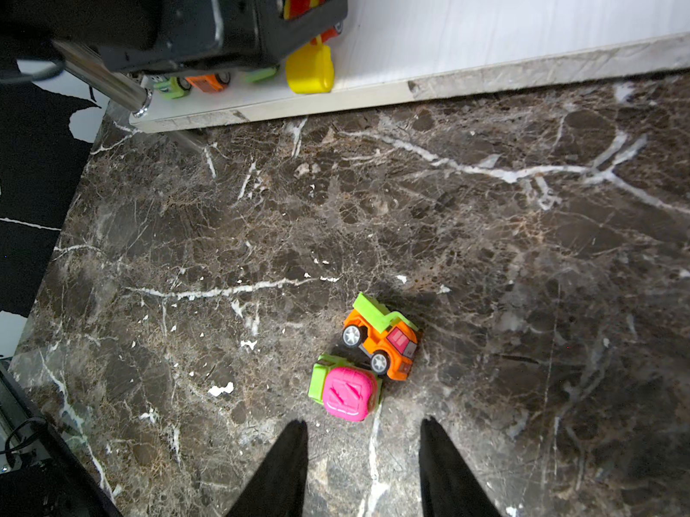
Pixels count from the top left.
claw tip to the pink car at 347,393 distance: 0.070 m.
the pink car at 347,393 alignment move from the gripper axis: 0.007 m to the left / 0.045 m down.
